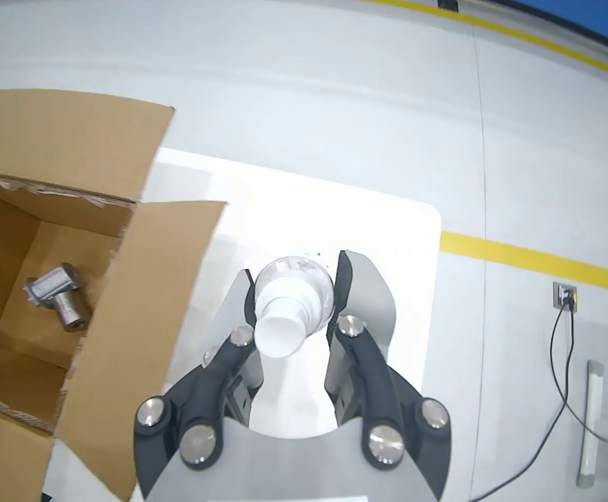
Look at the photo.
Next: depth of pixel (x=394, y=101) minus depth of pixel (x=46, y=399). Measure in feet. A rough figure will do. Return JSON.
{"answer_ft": 4}
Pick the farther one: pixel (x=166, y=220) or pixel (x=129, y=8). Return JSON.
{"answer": "pixel (x=129, y=8)"}
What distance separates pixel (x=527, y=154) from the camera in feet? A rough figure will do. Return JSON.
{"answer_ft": 4}
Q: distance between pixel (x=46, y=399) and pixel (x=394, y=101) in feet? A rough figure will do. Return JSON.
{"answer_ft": 5}
